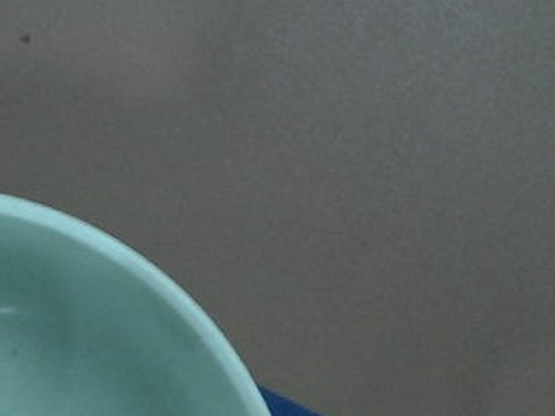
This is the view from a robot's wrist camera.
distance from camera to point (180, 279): 19.4 centimetres.
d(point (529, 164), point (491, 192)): 1.1 centimetres.
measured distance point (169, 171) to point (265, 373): 5.4 centimetres.
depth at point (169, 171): 19.5 centimetres.
